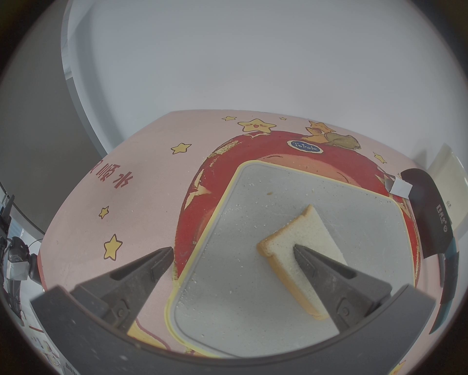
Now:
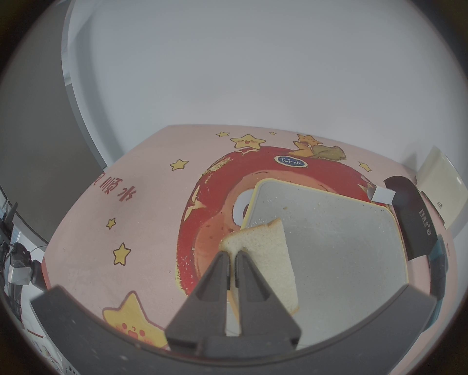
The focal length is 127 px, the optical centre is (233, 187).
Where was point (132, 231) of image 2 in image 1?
[125, 220]
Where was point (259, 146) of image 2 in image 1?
[270, 130]
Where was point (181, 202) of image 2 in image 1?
[182, 187]
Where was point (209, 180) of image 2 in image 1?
[215, 163]
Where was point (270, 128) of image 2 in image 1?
[280, 114]
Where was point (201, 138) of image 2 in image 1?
[206, 122]
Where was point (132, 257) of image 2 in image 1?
[123, 251]
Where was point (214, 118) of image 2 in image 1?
[220, 103]
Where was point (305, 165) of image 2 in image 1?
[320, 151]
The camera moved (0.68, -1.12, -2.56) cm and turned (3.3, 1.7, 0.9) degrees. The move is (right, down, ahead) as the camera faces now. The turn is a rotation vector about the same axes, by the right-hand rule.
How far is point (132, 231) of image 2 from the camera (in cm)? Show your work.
In image 1: (125, 220)
Lens distortion: too large to triangulate
Depth by eye ~ 13.8 cm
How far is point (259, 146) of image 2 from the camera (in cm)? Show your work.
In image 1: (270, 130)
Lens distortion: small
Corrected for the turn = (270, 130) rotated by (-3.3, -1.7, -0.9) degrees = (264, 138)
Parallax in y = 138 - 146 = -8 px, too small to triangulate
Depth by eye ~ 27.6 cm
